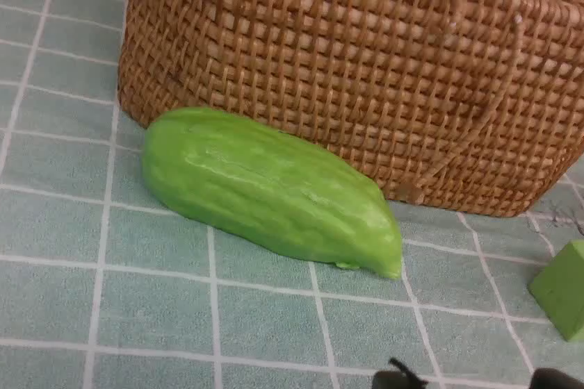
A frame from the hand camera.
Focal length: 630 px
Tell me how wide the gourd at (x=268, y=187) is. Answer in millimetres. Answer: 53 millimetres
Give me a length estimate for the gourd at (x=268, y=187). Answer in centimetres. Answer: Roughly 12.7 centimetres at its longest.
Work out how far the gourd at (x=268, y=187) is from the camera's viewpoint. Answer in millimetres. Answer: The depth is 275 millimetres.
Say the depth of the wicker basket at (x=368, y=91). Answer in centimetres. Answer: Looks like 27.9 centimetres.
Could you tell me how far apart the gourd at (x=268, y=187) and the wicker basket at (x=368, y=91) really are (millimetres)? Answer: Just about 62 millimetres.
